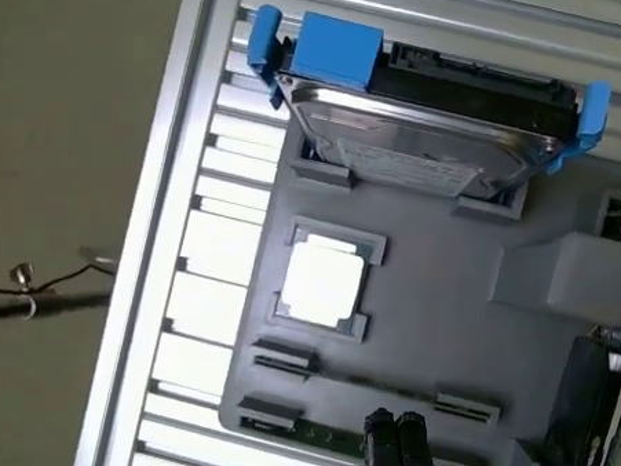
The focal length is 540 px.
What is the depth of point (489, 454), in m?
0.319
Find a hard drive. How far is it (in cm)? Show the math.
Pixel: (416, 119)
Edges: (262, 78), (578, 154)
Apparent size = √((578 − 262)² + (154 − 78)²) = 325 px
Actual size ≈ 11.3 cm
Depth = focal length × actual size / apparent size = 540 × 11.3 / 325 = 18.8 cm
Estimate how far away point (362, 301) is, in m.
0.323
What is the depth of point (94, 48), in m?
1.195
